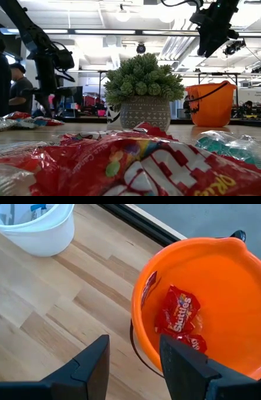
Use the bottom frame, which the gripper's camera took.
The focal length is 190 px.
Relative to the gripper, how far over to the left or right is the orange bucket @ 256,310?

15.7cm to the right

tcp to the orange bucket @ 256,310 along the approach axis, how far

12.0cm

